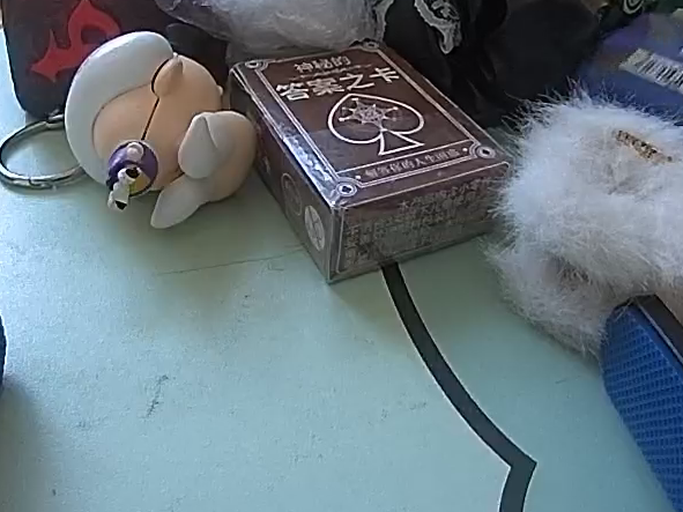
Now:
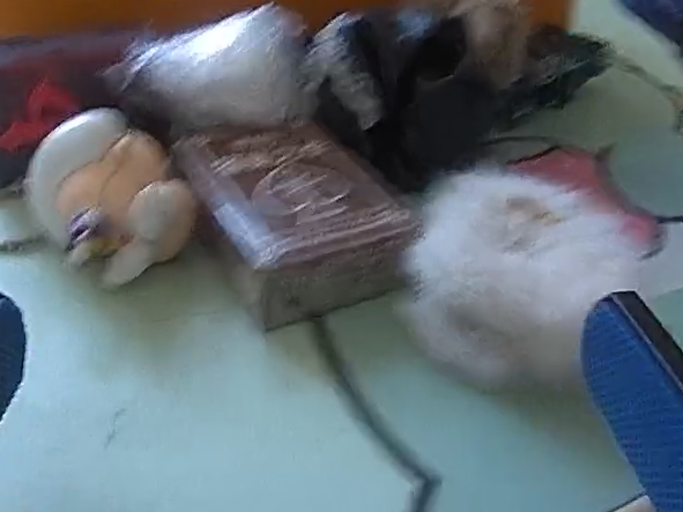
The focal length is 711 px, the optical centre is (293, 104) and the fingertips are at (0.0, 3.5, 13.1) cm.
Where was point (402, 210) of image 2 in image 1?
[487, 146]
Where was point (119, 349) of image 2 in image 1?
[164, 302]
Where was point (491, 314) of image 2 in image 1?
[597, 266]
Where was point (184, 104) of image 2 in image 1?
[241, 23]
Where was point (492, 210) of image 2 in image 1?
[594, 145]
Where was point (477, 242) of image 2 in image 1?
[579, 181]
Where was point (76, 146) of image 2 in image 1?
[116, 71]
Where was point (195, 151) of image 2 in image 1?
[253, 77]
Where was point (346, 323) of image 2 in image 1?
[426, 273]
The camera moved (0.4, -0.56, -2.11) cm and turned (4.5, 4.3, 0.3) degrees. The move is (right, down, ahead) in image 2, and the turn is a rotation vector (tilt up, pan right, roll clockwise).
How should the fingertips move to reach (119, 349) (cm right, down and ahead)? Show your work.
Same point in image 1: (164, 302)
Lens distortion: too large to triangulate
Depth by eye ≈ 14.5 cm
Right of the camera ≈ -3.8 cm
Down from the camera ≈ 5.3 cm
Offset = (right, down, depth) - fingertips = (-3.8, 5.3, 14.5) - (0.0, 3.5, 13.1) = (-3.8, 1.8, 1.4) cm
Would the fingertips close on that exact spot? no
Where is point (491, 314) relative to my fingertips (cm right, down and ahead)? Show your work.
Same point in image 1: (597, 266)
Lens distortion: too large to triangulate
Depth by eye ≈ 13.5 cm
Right of the camera ≈ 4.0 cm
Down from the camera ≈ 4.2 cm
Offset = (right, down, depth) - fingertips = (4.0, 4.2, 13.5) - (0.0, 3.5, 13.1) = (4.0, 0.7, 0.4) cm
Would the fingertips close on that exact spot? maybe
